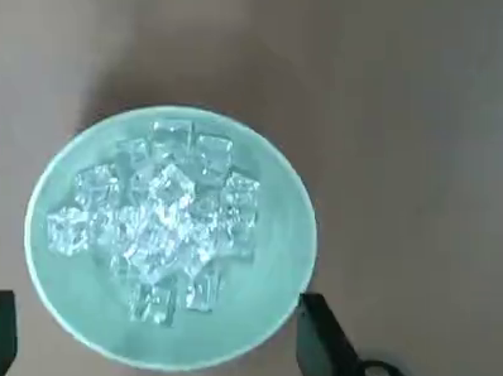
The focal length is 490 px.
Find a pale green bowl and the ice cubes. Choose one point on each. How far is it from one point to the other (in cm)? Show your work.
Pale green bowl: pixel (167, 342), depth ≈ 26.3 cm
Ice cubes: pixel (164, 222), depth ≈ 25.9 cm
Difference across the image ≈ 6.5 cm
Depth difference = 26.3 − 25.9 = 0.4 cm
Total distance = √(difference across the image² + depth difference²) = √(6.5² + 0.4²) = 6.5 cm
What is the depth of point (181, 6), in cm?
24.9
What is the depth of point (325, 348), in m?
0.11
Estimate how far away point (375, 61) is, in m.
0.26
